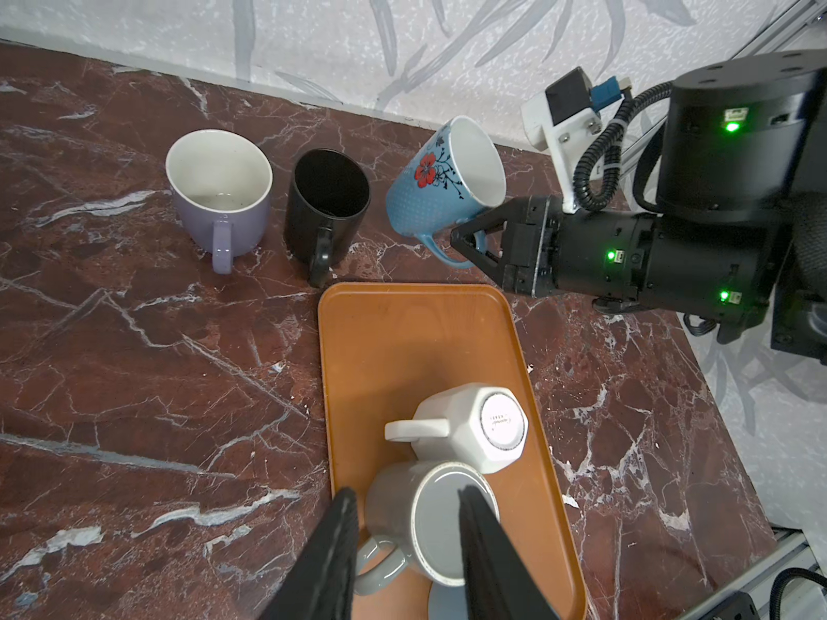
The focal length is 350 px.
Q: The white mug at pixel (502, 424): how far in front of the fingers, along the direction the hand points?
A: 17.1 cm
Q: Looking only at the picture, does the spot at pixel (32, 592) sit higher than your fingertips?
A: no
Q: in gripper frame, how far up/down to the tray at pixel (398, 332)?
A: 12.7 cm down
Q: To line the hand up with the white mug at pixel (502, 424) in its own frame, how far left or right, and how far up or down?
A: 8.5 cm right; 13.6 cm down
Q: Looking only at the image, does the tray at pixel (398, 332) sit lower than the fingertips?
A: no
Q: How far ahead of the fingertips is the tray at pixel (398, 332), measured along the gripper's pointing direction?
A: 30.6 cm
